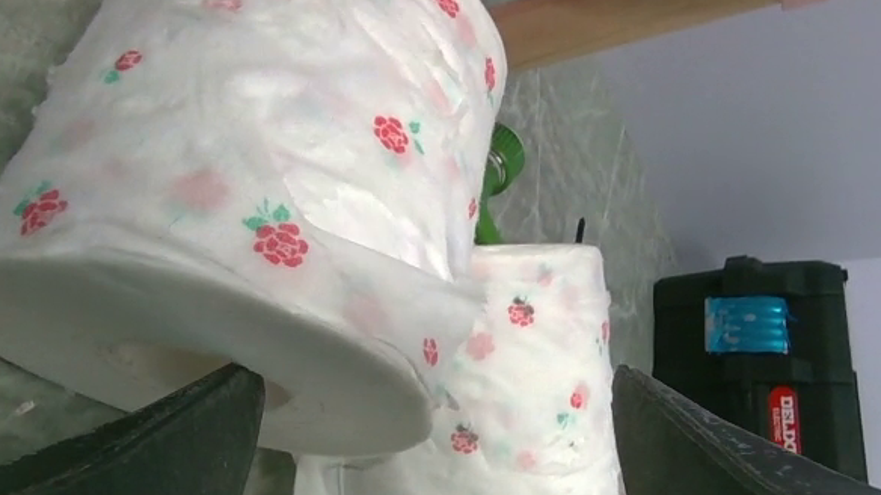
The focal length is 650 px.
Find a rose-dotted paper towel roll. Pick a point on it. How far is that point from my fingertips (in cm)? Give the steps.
Where the fingertips would meet: at (434, 377), depth ~ 14.9 cm
Rose-dotted paper towel roll: at (225, 221), depth ~ 11.6 cm
Forward = object depth - fingertip depth = 11.6 - 14.9 = -3.3 cm
Right of the fingertips ~ -3.6 cm
Down from the fingertips ~ -3.2 cm
Distance = sqrt(forward**2 + right**2 + down**2) = sqrt((-3.3)**2 + (-3.6)**2 + (-3.2)**2) = 5.8 cm
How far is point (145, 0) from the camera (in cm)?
13.8
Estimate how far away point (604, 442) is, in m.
0.240
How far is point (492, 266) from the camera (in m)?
0.219
